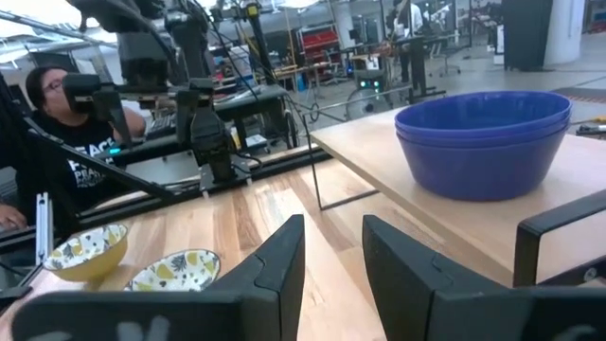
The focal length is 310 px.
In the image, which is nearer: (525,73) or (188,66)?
(188,66)

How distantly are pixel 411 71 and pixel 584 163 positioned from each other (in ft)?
14.569

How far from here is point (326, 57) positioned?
13.508 feet

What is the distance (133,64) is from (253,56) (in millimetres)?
1365

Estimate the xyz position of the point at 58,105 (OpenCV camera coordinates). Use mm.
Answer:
(-1029, -282, 1270)

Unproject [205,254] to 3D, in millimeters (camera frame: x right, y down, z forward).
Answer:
(-132, 110, 412)

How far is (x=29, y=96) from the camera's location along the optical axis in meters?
1.261

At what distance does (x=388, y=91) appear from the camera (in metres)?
4.337

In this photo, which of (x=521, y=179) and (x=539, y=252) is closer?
(x=539, y=252)

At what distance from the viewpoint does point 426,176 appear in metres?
0.238

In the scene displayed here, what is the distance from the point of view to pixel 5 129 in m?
0.601

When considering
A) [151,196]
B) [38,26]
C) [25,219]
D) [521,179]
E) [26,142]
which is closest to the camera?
[521,179]

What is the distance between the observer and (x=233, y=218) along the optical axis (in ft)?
2.028

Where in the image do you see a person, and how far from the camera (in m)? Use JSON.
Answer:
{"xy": [57, 122], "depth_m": 1.327}

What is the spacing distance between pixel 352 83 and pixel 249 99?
3275mm

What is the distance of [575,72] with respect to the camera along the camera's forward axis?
4355 mm

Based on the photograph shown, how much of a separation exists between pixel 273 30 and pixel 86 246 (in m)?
3.948

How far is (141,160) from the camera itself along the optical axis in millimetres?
1242
